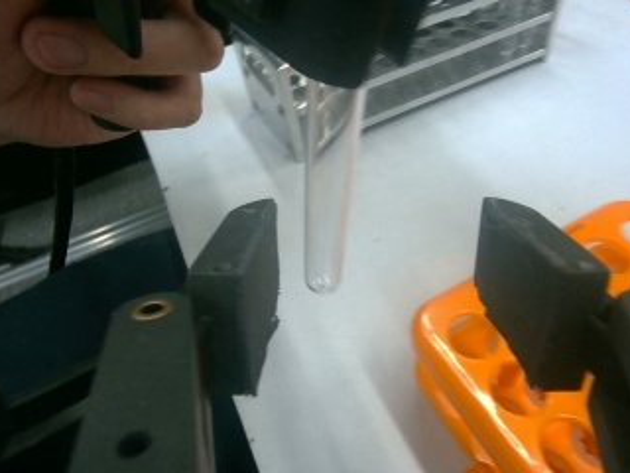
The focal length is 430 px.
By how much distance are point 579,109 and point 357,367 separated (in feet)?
0.857

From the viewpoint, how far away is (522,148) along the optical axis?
0.286 meters

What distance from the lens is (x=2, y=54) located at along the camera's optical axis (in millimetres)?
153

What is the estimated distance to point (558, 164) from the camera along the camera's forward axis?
269mm

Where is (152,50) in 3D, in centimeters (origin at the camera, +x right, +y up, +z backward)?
(-5.6, 6.4, -15.1)

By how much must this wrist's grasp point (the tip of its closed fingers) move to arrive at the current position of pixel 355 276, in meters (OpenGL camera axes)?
(0.005, -0.014, -0.124)

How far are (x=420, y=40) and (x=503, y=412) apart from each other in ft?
0.897

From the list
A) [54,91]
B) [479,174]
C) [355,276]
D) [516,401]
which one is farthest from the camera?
[479,174]

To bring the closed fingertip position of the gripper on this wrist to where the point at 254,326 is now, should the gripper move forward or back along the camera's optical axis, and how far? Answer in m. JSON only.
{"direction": "back", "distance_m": 0.029}

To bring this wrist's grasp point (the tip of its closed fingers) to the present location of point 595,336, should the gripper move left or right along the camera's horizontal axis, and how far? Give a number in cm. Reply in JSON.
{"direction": "right", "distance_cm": 3.2}

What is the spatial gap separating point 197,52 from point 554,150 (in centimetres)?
23.9

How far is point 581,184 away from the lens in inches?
10.00

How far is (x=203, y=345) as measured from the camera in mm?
75

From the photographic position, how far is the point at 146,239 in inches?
14.19

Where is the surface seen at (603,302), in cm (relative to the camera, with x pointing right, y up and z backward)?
(5.2, -1.2, -7.3)

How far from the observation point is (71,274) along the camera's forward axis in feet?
1.075

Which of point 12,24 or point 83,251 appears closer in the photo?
point 12,24

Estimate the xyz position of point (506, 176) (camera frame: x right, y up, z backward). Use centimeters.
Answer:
(12.5, 3.9, -26.9)

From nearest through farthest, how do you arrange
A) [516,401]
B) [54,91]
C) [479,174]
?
[516,401]
[54,91]
[479,174]

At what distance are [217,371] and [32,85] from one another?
15.4 cm

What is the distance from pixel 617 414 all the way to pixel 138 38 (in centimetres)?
13.4

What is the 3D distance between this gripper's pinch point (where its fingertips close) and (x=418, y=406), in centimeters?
10.0

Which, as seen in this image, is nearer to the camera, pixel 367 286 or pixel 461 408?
pixel 461 408

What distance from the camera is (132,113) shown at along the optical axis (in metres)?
0.166

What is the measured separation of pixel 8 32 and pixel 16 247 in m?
1.346

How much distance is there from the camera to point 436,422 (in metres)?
0.176

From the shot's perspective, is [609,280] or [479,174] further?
[479,174]
